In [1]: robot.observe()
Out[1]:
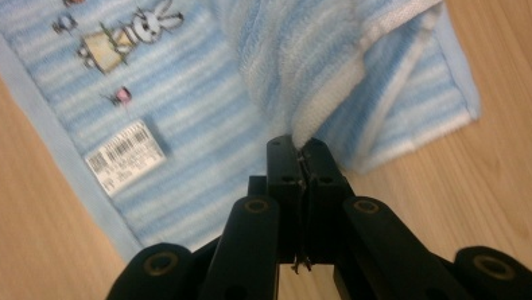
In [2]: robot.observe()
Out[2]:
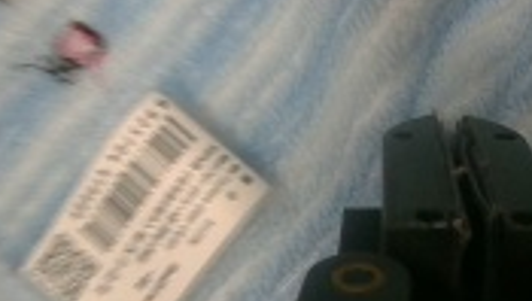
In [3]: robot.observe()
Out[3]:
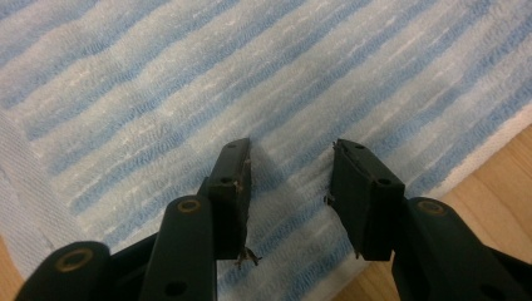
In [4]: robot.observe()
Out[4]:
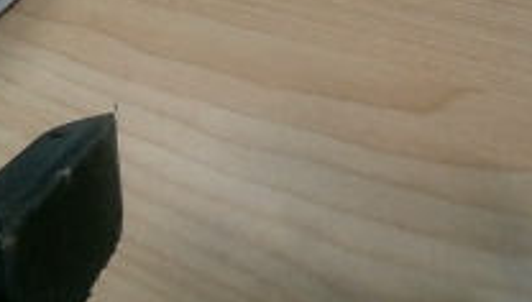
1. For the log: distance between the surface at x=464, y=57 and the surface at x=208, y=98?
75 mm
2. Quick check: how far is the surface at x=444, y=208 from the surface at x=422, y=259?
14 mm
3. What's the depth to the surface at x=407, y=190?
138 mm
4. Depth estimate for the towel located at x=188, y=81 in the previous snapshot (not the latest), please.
123 mm
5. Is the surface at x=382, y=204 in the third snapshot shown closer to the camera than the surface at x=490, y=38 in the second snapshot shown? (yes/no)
Yes
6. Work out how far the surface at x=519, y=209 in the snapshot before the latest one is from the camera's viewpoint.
112 mm
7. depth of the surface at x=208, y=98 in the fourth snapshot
162 mm
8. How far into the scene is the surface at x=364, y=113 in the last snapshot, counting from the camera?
152 mm
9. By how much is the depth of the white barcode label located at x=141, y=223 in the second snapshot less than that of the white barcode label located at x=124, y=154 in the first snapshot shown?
48 mm
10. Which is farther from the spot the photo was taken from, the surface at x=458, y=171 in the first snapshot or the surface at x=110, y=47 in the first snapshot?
The surface at x=458, y=171 in the first snapshot
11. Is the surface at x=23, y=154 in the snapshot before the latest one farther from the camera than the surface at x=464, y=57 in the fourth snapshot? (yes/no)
No
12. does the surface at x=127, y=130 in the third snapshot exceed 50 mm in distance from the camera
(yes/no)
Yes
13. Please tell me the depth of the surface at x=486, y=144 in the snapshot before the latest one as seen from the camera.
117 mm
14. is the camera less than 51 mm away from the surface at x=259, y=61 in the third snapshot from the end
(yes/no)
No
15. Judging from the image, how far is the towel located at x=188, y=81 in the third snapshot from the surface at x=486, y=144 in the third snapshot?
133 mm
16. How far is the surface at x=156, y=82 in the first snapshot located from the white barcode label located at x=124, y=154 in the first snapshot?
44 mm
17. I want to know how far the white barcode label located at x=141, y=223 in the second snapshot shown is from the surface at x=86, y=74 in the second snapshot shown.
27 mm
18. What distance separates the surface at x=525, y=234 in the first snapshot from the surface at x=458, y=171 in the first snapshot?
66 mm
